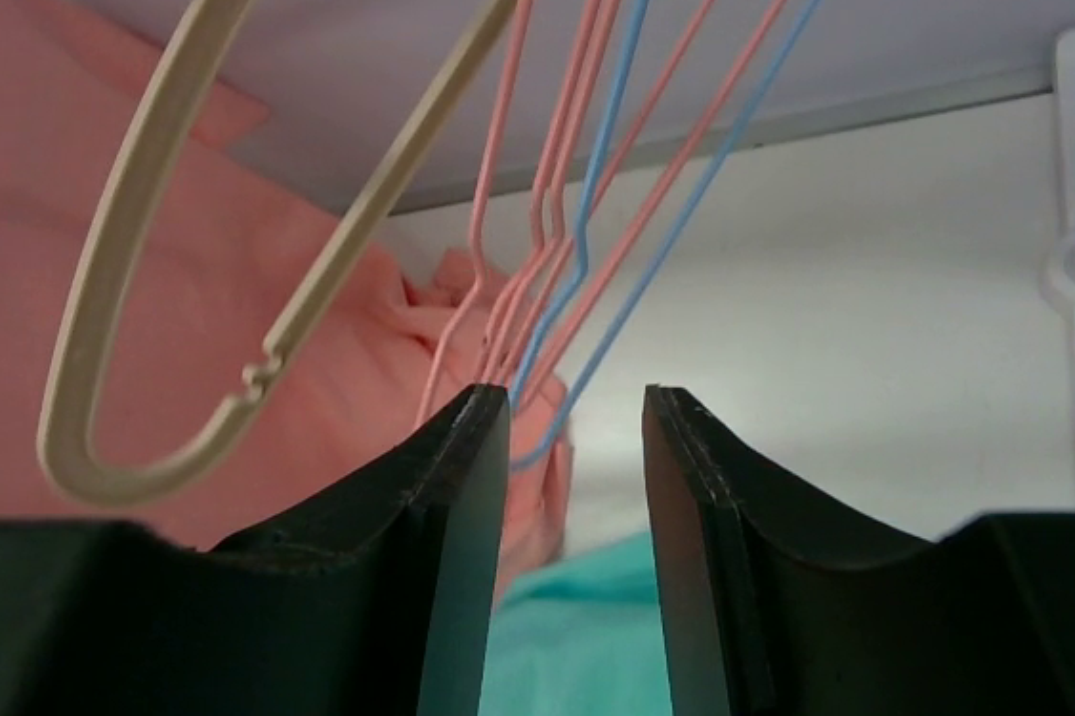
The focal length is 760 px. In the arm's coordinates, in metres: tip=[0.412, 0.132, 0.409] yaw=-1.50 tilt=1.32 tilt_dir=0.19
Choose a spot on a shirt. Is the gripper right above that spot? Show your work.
Shirt: pixel (564, 682)
Going straight down, the gripper lands at: (836, 572)
Offset right in the image ≈ -0.168 m
Offset up in the image ≈ -0.064 m
Image right, in the arm's axes = (cos(yaw), sin(yaw)) = (cos(-1.50), sin(-1.50)) = (0.071, -0.997)
Image up, in the arm's axes = (-sin(yaw), cos(yaw)) = (0.997, 0.071)
Move = offset right × image right + offset up × image up = -0.168 × (0.071, -0.997) + (-0.064) × (0.997, 0.071) = (-0.076, 0.163) m
Target = tip + move = (0.412, 0.132) + (-0.076, 0.163) = (0.336, 0.295) m
Distance to move = √((-0.076)² + 0.163²) = 0.180 m
Lined up (within 0.02 m)? 0.180 ≥ 0.02, so no
